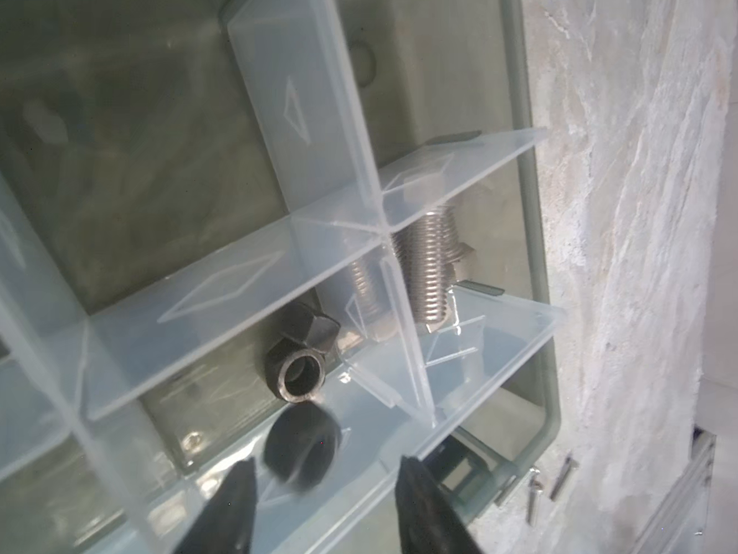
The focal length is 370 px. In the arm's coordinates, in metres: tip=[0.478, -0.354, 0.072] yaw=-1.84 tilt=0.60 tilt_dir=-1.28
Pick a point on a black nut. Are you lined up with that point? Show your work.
Black nut: at (293, 362)
Spot straight below the gripper: (248, 385)
Error right in the image ≈ 0.017 m
Error up in the image ≈ 0.007 m
Image right, in the arm's axes = (cos(yaw), sin(yaw)) = (cos(-1.84), sin(-1.84)) = (-0.266, -0.964)
Image up, in the arm's axes = (-sin(yaw), cos(yaw)) = (0.964, -0.266)
Move = error right × image right + error up × image up = 0.017 × (-0.266, -0.964) + 0.007 × (0.964, -0.266) = (0.002, -0.018) m
Target = tip + move = (0.478, -0.354) + (0.002, -0.018) = (0.480, -0.372) m
Distance to move = √(0.002² + (-0.018)²) = 0.018 m
Lined up (within 0.02 m)? 0.018 < 0.02, so yes
